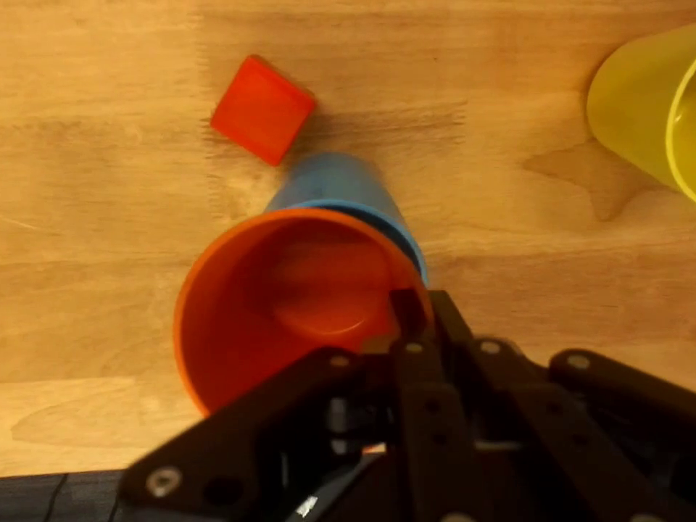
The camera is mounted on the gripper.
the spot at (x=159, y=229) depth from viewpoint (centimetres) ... 28.8
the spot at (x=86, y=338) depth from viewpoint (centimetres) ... 30.8
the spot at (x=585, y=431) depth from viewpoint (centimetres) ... 9.3
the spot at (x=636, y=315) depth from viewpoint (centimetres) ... 33.5
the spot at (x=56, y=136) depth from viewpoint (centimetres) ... 26.5
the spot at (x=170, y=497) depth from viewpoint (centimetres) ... 8.0
